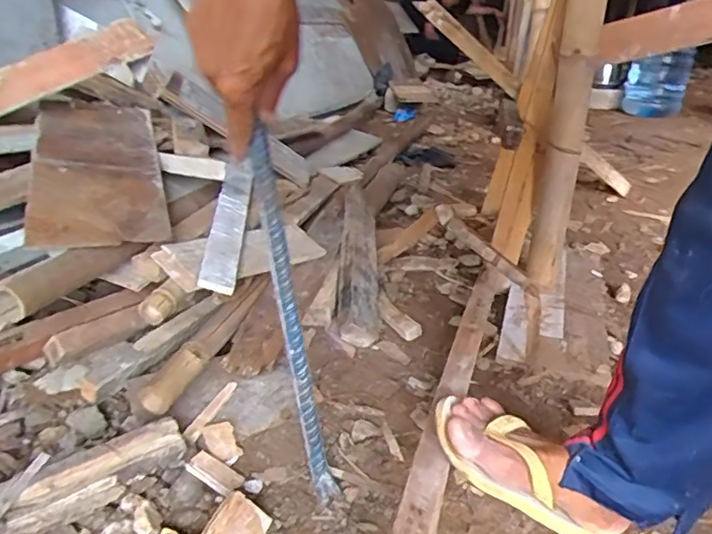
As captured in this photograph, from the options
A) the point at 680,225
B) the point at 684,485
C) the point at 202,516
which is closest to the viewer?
the point at 680,225

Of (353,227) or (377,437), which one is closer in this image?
(377,437)

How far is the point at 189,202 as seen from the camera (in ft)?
3.412

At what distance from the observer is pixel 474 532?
0.642 metres

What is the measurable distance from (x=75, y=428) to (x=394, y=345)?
47.0 centimetres

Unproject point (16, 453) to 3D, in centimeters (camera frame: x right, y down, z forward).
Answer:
(-43.7, 24.0, 75.6)

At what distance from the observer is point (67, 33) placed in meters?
1.560

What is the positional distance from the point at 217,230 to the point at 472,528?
56.3 cm

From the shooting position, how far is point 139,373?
0.848 metres

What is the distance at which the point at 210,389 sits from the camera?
819 millimetres

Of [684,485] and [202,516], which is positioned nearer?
[684,485]

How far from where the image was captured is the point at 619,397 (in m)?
0.561

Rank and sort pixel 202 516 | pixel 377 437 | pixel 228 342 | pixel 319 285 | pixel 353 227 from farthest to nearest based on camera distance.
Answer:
pixel 353 227 → pixel 319 285 → pixel 228 342 → pixel 377 437 → pixel 202 516

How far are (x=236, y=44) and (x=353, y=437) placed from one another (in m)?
0.498

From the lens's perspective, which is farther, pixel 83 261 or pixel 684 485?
pixel 83 261

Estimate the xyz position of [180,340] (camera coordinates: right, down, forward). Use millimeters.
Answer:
(-271, 113, 905)

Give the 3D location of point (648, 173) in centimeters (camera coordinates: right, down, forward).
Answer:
(91.9, -29.2, 184.7)

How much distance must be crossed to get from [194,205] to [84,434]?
0.437 m

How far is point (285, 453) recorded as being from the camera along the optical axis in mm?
737

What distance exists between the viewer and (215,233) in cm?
91.5

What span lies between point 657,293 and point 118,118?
975 mm

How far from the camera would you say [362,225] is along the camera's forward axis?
1144 mm

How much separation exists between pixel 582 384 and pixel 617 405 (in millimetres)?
327
